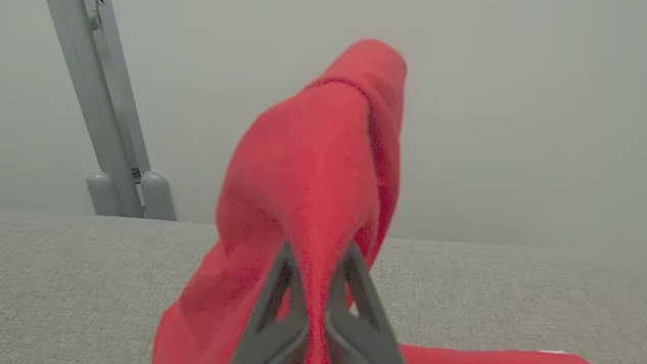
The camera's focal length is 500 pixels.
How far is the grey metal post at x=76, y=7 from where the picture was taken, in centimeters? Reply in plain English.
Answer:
The distance from the camera to the grey metal post at x=76, y=7 is 57.9 centimeters.
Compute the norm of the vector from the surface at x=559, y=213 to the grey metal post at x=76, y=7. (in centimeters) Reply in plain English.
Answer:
As the crow flies, the surface at x=559, y=213 to the grey metal post at x=76, y=7 is 64.2 centimeters.
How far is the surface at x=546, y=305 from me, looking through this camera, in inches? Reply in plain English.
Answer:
The surface at x=546, y=305 is at a depth of 13.8 inches.
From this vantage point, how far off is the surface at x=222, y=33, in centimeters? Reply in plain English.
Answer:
The depth of the surface at x=222, y=33 is 57.5 centimeters.
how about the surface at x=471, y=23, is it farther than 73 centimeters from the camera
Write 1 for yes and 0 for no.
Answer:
0
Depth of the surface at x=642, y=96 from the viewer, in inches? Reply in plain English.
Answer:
The surface at x=642, y=96 sits 21.2 inches from the camera.
